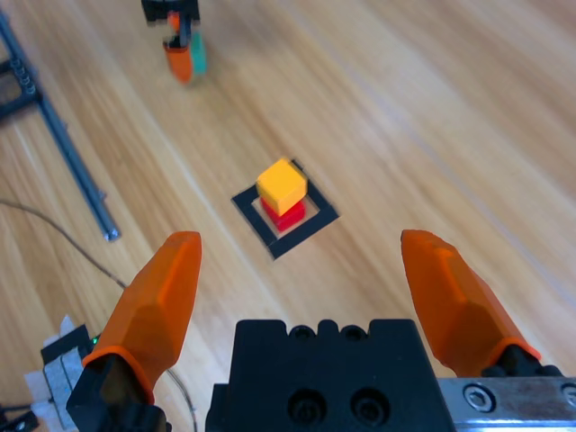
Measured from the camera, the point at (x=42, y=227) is 45.7 cm away.
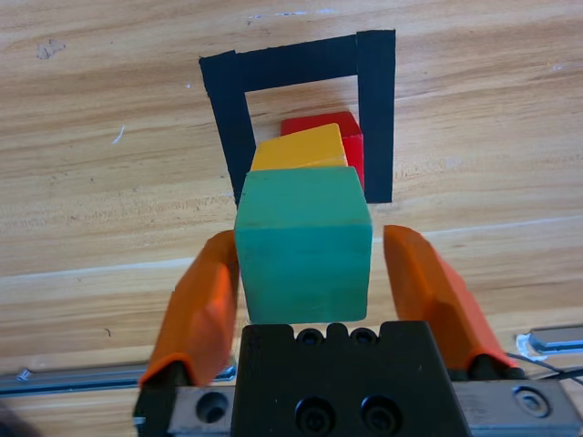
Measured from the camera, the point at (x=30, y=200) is 23.6 cm away.
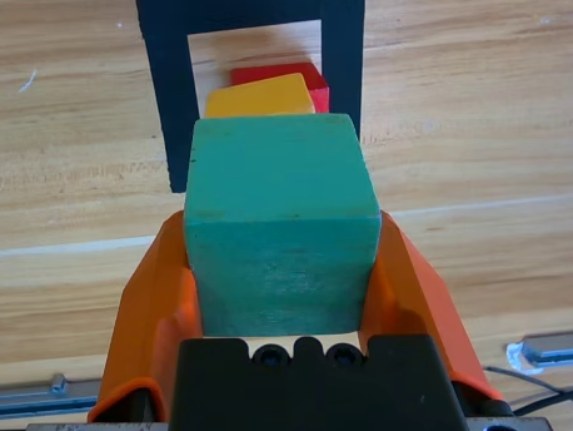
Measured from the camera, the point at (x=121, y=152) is 24.9 cm away.
